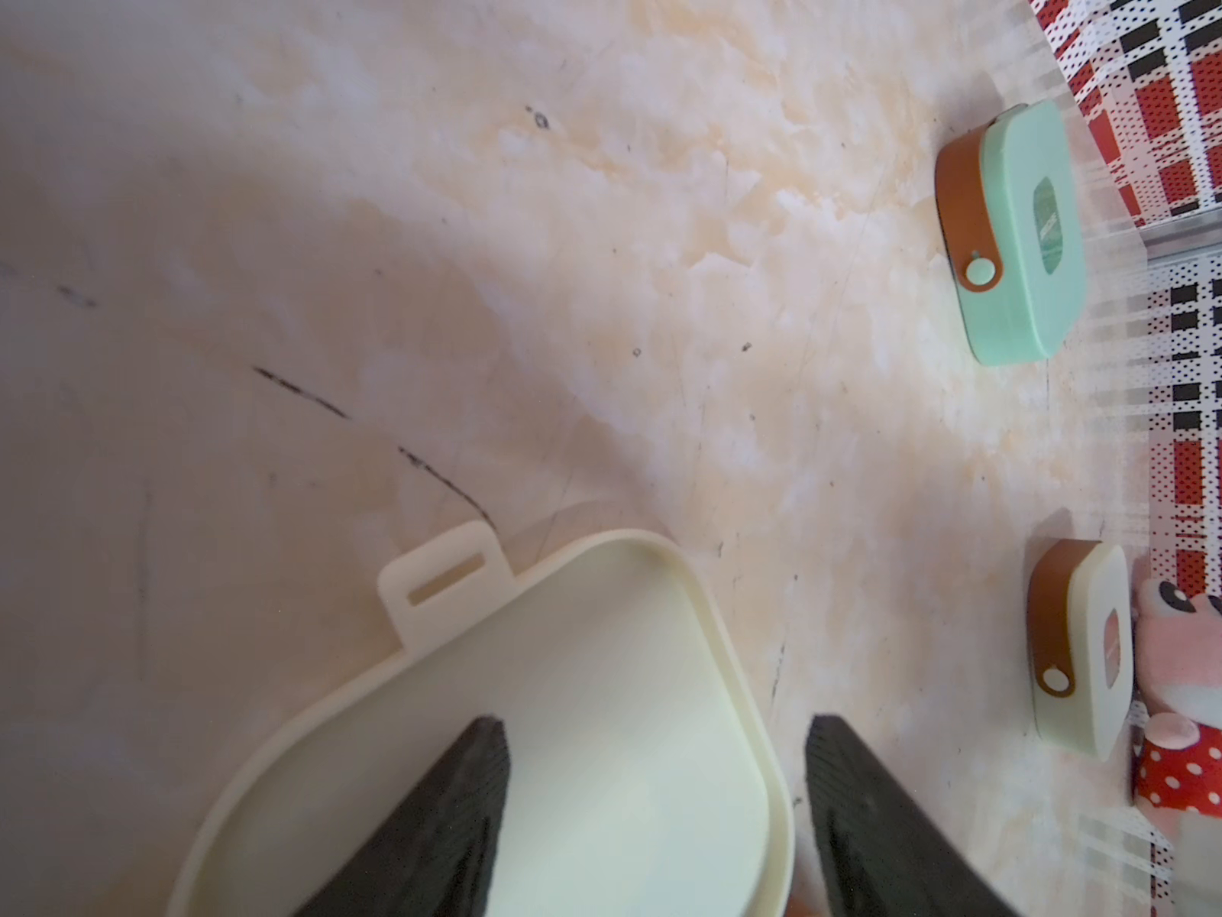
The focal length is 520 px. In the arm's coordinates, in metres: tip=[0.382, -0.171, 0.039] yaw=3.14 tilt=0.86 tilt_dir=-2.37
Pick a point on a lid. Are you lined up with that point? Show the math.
Lid: pixel (587, 651)
Going straight down, the gripper lands at: (587, 707)
Offset right in the image ≈ 0.000 m
Offset up in the image ≈ 0.011 m
Image right, in the arm's axes = (cos(yaw), sin(yaw)) = (cos(3.14), sin(3.14)) = (-1.000, 0.002)
Image up, in the arm's axes = (-sin(yaw), cos(yaw)) = (-0.002, -1.000)
Move = offset right × image right + offset up × image up = 0.000 × (-1.000, 0.002) + 0.011 × (-0.002, -1.000) = (0.000, -0.011) m
Target = tip + move = (0.382, -0.171) + (0.000, -0.011) = (0.382, -0.182) m
Length of the move = √(0.000² + (-0.011)²) = 0.011 m
Lined up (within 0.02 m)? 0.011 < 0.02, so yes
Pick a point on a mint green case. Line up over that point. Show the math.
Mint green case: pixel (1020, 316)
Going straight down, the gripper lands at: (587, 707)
Offset right in the image ≈ 0.209 m
Offset up in the image ≈ 0.120 m
Image right, in the arm's axes = (cos(yaw), sin(yaw)) = (cos(3.14), sin(3.14)) = (-1.000, 0.002)
Image up, in the arm's axes = (-sin(yaw), cos(yaw)) = (-0.002, -1.000)
Move = offset right × image right + offset up × image up = 0.209 × (-1.000, 0.002) + 0.120 × (-0.002, -1.000) = (-0.209, -0.120) m
Target = tip + move = (0.382, -0.171) + (-0.209, -0.120) = (0.173, -0.291) m
Length of the move = √((-0.209)² + (-0.120)²) = 0.241 m
Lined up before moving (within 0.02 m)? 0.241 ≥ 0.02, so no
